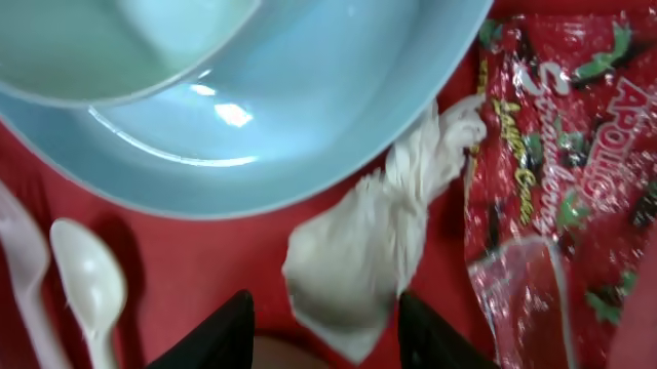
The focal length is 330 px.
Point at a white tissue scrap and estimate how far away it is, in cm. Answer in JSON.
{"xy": [356, 246], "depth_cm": 9.9}
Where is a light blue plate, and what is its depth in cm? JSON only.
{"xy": [233, 145], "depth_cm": 12.4}
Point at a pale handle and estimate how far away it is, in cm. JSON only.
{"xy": [48, 350], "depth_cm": 16.2}
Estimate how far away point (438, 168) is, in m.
0.102
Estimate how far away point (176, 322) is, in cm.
15.3
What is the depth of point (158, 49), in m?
0.119
